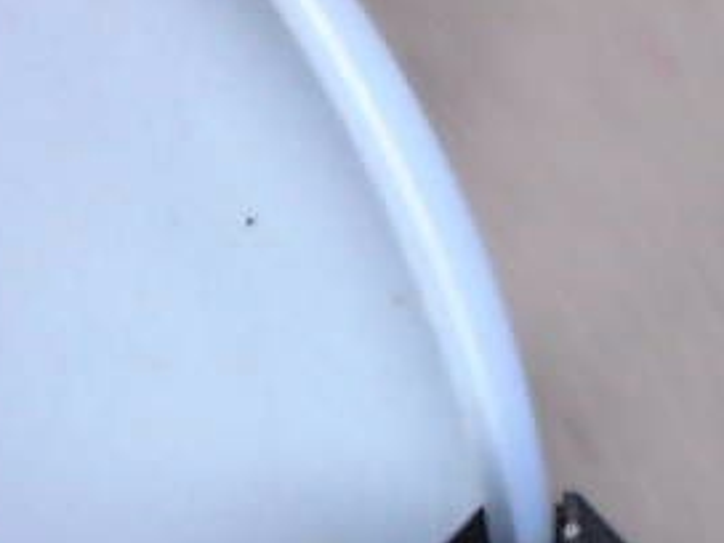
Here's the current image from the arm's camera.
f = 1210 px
> depth of the spot at pixel [674, 501]
0.370 m
> Looking at this photo, what's the depth of the spot at pixel [161, 507]?
0.178 m
> Is the camera more than 0.095 m away from the spot at pixel [142, 115]? (Y/N)
Y
> For the log: distance between the spot at pixel [685, 533] and the spot at pixel [440, 296]?
0.286 m
> checking depth order, the spot at pixel [690, 291] or the spot at pixel [440, 296] nearer the camera?
The spot at pixel [440, 296]
> depth of the spot at pixel [685, 533]
0.363 m
> Compute the depth of the spot at pixel [546, 6] in camera coordinates.
0.511 m
